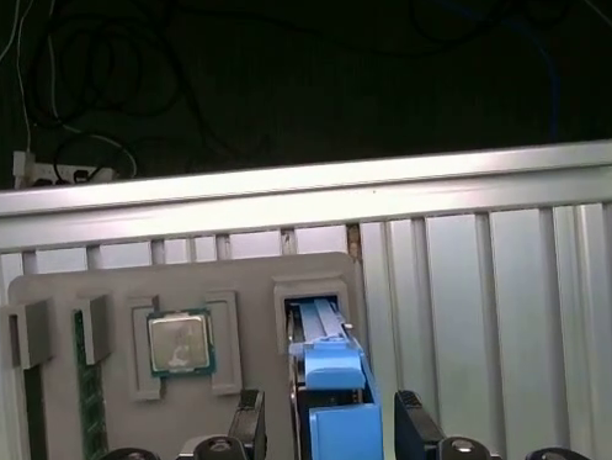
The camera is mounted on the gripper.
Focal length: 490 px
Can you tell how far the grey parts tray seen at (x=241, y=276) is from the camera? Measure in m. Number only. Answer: 0.290
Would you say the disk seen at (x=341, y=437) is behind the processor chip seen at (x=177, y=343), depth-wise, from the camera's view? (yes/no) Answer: No.
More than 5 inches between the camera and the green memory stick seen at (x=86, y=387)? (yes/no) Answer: Yes.
